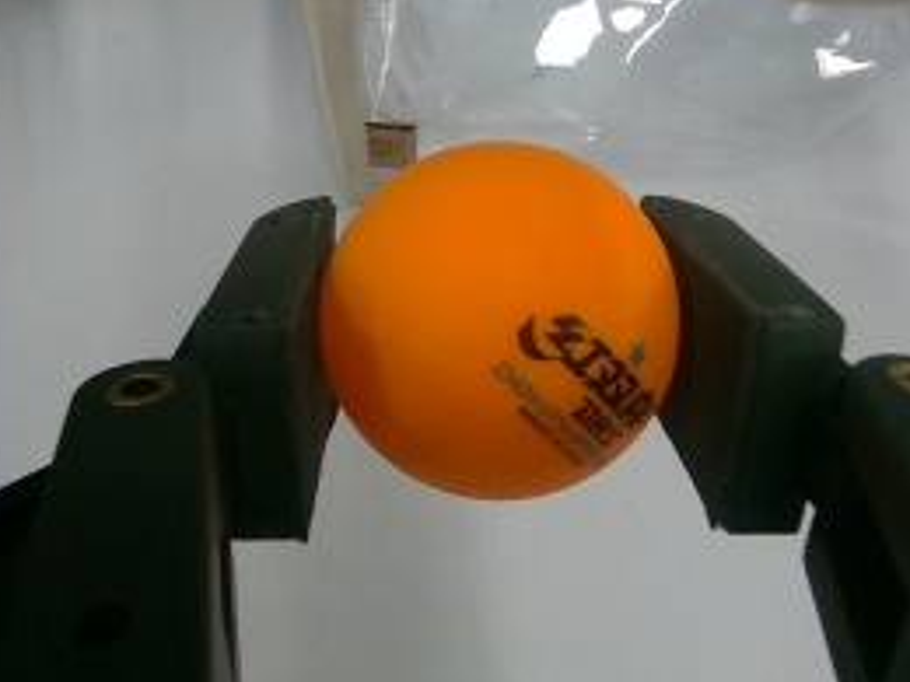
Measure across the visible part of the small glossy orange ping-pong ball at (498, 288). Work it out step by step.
Actual span ≈ 4.3 cm
Endpoints: (498, 145), (498, 498)
Span in the image = 498 - 145 = 353 px
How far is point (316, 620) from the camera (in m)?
0.28
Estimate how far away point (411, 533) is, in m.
0.29
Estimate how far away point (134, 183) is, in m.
0.33
